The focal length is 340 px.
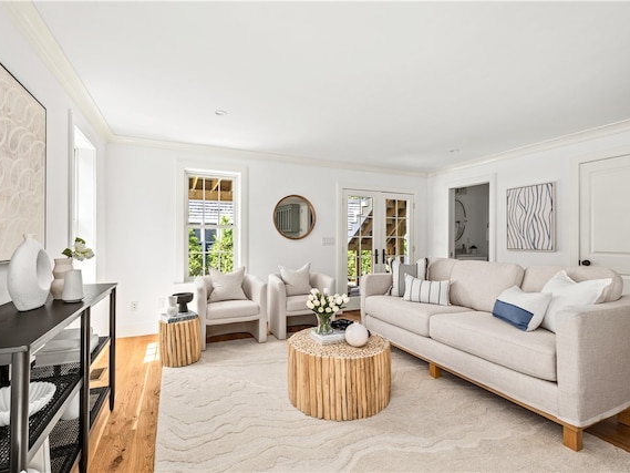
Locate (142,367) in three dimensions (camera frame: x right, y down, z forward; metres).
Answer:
(-1.60, 1.21, 3.18)

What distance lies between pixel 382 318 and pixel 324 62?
254 cm

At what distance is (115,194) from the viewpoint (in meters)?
4.07

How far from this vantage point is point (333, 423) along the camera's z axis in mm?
2194

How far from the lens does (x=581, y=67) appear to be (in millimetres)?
2407

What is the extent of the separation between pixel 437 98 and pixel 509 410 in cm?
246

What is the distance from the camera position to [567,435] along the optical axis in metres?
1.97

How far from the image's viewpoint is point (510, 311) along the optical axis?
2604 mm

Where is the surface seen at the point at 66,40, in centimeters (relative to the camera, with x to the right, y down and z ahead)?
(-150, -118, 207)

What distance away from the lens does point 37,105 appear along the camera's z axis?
1985 millimetres

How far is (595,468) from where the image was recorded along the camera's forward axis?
5.88 ft

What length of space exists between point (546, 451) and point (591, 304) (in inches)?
38.5

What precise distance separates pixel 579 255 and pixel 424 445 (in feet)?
10.6

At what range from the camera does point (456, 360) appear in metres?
2.69

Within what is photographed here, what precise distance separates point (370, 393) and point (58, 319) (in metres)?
1.81

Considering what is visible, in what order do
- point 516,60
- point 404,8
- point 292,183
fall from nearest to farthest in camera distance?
point 404,8
point 516,60
point 292,183

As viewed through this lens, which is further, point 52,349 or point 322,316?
point 322,316

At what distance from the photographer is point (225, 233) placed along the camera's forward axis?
4.73 meters

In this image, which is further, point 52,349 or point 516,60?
point 516,60

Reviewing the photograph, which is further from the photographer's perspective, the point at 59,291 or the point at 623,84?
the point at 623,84

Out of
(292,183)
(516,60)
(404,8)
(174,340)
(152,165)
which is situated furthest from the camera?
(292,183)

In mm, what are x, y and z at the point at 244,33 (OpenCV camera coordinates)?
(-415, -1183, 2010)

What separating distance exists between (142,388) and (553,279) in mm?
3343
